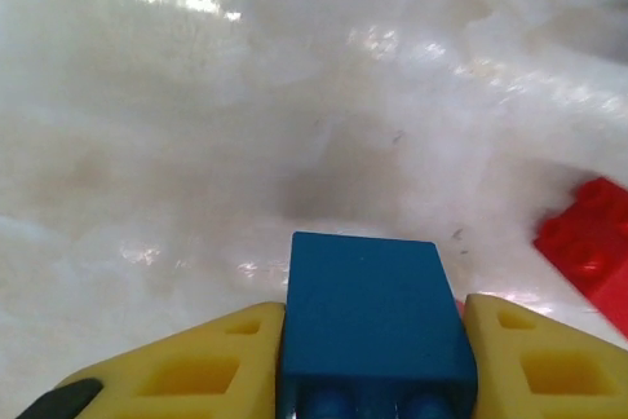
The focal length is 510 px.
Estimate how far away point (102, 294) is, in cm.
14.2
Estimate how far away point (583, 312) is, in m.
0.171
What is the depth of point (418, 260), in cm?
10.1
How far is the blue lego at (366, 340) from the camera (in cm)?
7.7
